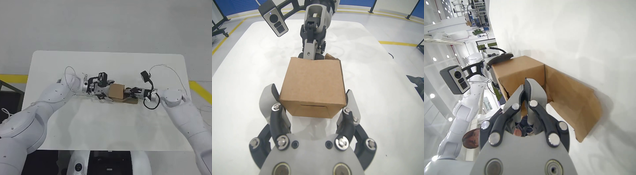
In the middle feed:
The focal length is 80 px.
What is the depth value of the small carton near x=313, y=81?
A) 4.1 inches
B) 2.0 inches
A

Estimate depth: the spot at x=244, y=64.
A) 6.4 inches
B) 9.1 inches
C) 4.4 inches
B

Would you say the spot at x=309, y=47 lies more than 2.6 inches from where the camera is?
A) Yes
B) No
A

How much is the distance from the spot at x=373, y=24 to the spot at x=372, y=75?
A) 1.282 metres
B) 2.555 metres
B

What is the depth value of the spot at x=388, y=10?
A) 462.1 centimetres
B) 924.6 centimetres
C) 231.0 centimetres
C

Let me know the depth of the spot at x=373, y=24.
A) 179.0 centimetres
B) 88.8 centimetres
A

